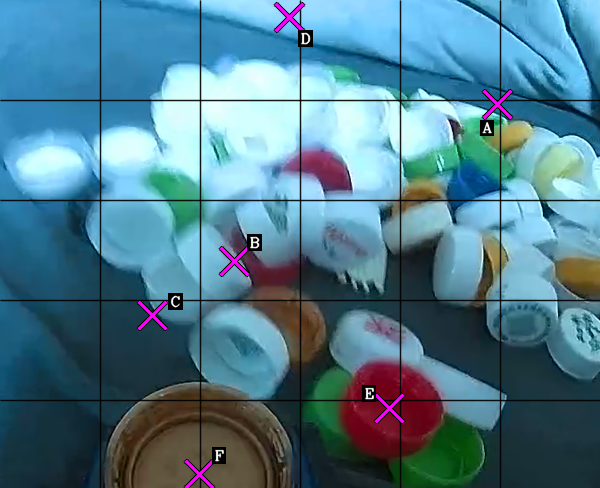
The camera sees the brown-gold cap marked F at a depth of 101 mm.
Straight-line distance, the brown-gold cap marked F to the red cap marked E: 67 mm.
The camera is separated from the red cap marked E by 151 mm.
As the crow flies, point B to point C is 34 mm.
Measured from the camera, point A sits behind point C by 217 mm.
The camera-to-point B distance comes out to 192 mm.
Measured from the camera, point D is 439 mm away.
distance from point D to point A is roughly 183 mm
